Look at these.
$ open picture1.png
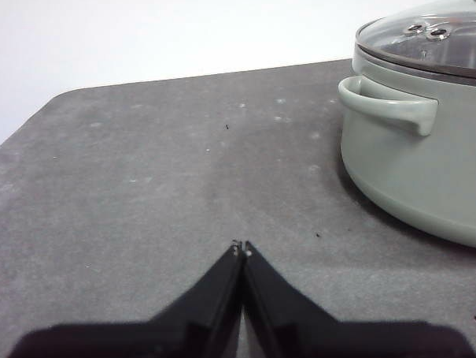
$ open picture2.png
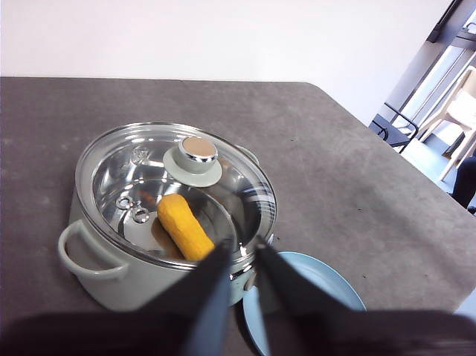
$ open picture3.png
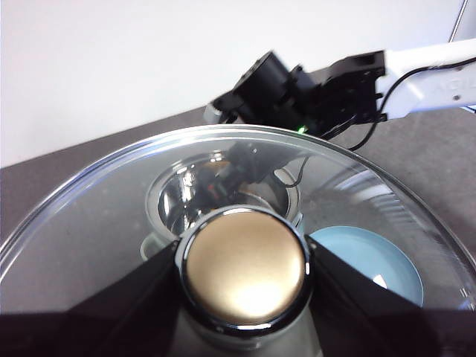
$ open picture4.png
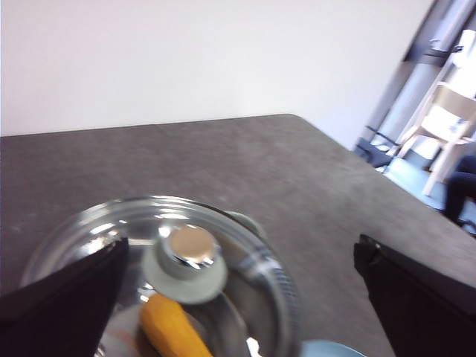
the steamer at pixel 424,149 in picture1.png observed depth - 244 millimetres
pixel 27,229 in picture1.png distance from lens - 355 millimetres
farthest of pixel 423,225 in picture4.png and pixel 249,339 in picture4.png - pixel 423,225 in picture4.png
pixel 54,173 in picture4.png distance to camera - 574 millimetres
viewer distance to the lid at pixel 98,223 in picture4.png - 342 millimetres
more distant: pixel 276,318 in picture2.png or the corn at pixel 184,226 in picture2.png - the corn at pixel 184,226 in picture2.png
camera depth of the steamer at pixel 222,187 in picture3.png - 195 millimetres
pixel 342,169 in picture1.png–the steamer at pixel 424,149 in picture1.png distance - 147 millimetres
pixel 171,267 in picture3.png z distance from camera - 105 millimetres
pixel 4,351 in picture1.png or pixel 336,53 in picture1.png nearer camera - pixel 4,351 in picture1.png
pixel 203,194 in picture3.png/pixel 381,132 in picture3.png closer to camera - pixel 203,194 in picture3.png
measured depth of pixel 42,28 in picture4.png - 548 millimetres
